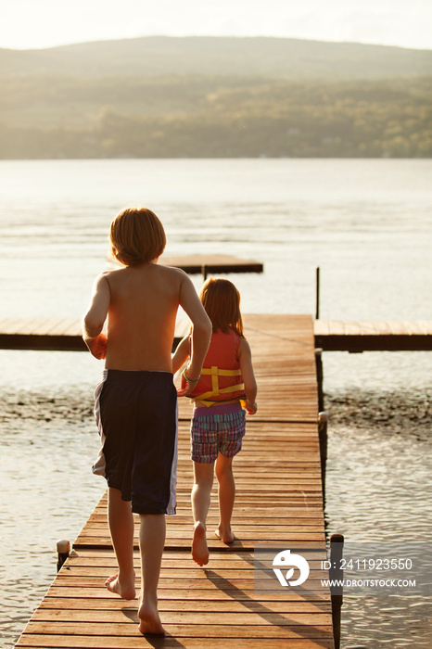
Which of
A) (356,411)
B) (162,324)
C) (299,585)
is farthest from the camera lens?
(356,411)

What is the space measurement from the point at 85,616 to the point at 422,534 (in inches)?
350

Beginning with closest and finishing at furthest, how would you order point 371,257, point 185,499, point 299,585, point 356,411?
point 299,585 → point 185,499 → point 356,411 → point 371,257

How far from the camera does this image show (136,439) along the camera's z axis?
337 inches

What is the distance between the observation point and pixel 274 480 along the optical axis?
14.0 m

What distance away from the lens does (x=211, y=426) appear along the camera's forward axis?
34.7 feet

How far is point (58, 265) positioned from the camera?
72.5m

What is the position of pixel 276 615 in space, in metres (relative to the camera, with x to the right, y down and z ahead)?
(0.31, 1.50, 9.48)

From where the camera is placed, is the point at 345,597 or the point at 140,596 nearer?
the point at 140,596

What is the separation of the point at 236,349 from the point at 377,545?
7.13 metres

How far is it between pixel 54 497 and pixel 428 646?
781 centimetres

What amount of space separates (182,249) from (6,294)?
19.8 metres

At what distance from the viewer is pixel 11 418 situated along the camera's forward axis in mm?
27279

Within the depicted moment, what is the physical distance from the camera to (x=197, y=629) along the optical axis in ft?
29.8

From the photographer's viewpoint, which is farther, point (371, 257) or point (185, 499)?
point (371, 257)

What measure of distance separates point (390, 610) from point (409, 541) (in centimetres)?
297

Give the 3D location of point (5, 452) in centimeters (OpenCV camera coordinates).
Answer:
(-274, 167, 2382)

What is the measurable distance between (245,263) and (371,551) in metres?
35.9

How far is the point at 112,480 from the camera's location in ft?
28.6

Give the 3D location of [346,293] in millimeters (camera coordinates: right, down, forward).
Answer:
(4062, -969, 57229)

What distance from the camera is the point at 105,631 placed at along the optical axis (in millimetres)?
9031

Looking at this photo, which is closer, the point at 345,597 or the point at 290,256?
the point at 345,597

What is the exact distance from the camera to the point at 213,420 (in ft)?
34.7
